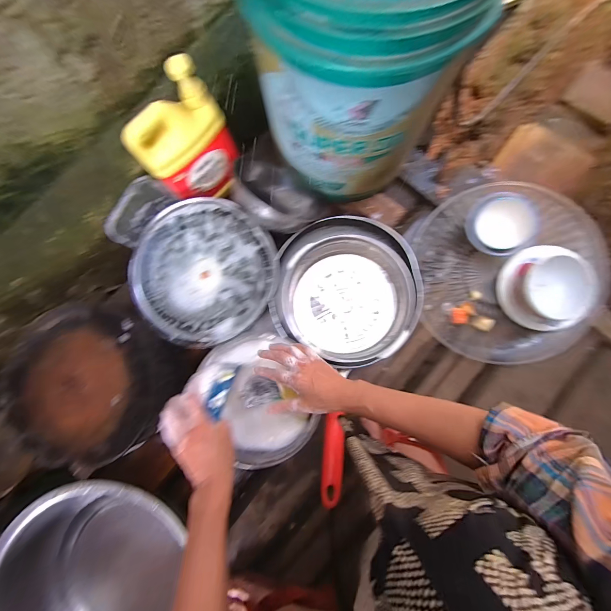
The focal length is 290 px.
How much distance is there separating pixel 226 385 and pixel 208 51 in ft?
1.850

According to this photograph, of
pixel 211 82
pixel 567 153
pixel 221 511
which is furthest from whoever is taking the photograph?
pixel 567 153

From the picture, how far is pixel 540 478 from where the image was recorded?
0.747 ft

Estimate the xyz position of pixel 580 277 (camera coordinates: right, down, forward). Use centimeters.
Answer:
(47.8, -4.9, 50.1)

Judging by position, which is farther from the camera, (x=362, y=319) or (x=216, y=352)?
(x=362, y=319)

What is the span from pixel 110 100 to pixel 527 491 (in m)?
0.724

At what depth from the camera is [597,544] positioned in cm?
16.4

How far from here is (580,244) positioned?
523 mm

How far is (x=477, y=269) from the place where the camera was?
1.858 ft

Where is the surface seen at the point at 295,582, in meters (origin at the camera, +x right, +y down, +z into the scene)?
(-0.019, 0.529, 0.550)

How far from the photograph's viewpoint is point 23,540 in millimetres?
502

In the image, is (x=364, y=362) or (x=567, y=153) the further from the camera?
(x=567, y=153)

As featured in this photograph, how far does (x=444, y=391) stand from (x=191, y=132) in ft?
2.141

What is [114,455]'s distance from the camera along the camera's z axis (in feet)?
1.436

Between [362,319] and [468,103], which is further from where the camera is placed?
[468,103]

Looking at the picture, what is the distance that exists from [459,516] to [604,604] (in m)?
0.069

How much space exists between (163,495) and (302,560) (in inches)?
11.66

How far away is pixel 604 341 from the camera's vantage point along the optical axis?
55.0 centimetres

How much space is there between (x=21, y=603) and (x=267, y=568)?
1.393 ft

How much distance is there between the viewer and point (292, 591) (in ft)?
1.783

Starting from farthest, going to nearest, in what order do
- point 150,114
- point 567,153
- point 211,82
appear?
point 567,153, point 211,82, point 150,114

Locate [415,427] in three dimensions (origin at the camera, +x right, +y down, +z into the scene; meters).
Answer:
(0.128, 0.142, 0.336)

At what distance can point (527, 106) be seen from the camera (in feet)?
5.585
